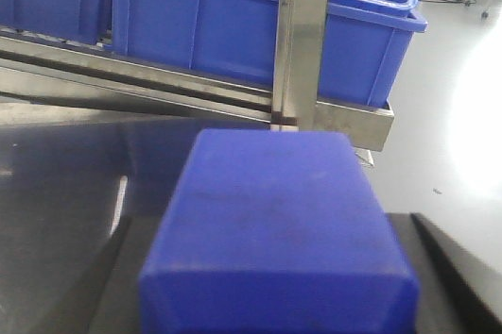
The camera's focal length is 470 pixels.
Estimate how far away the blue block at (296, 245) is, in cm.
7.6
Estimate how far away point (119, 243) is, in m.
0.096
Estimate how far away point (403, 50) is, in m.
0.703
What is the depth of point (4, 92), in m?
0.690
